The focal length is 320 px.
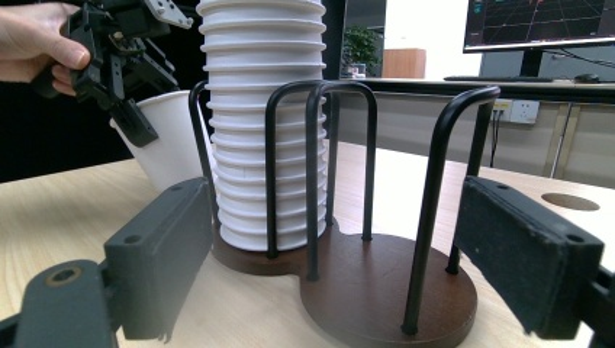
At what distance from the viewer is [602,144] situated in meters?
1.114

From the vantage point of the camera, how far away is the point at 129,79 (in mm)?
327

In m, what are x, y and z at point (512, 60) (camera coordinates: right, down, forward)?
(2.038, -1.126, 3.100)

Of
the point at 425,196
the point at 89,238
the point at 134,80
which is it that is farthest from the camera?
the point at 134,80

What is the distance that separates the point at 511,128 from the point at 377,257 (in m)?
1.328

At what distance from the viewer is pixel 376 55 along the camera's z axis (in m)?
4.486

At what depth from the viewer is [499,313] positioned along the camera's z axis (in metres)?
0.183

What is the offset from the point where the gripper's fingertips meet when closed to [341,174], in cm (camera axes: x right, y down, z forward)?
(3.9, -0.5, 32.6)

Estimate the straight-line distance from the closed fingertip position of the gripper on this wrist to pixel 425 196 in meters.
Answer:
0.045

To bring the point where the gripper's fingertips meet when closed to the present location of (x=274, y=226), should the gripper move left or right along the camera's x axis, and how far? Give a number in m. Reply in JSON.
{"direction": "left", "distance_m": 0.031}

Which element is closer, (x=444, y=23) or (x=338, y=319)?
(x=338, y=319)

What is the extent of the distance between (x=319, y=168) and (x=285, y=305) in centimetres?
9.3

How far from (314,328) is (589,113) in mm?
1412

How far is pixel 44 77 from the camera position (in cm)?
29.8

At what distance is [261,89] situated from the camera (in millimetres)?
192

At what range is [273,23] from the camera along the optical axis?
0.600 feet

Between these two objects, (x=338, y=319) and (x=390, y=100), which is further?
(x=390, y=100)

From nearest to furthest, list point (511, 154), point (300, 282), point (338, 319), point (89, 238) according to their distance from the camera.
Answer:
1. point (338, 319)
2. point (300, 282)
3. point (89, 238)
4. point (511, 154)

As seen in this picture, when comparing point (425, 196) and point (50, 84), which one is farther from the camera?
point (50, 84)

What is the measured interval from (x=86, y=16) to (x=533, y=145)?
1456 millimetres

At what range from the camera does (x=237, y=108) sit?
0.197m

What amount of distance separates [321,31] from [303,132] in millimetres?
68

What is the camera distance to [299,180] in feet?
0.715

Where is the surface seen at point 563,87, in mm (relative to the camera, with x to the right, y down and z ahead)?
(898, -301, 1095)

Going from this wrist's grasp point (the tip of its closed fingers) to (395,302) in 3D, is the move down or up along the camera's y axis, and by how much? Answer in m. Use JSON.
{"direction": "down", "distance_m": 0.066}

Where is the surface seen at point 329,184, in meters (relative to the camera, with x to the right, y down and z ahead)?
(0.018, 0.009, 0.252)

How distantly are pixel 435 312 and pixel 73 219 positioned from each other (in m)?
0.333
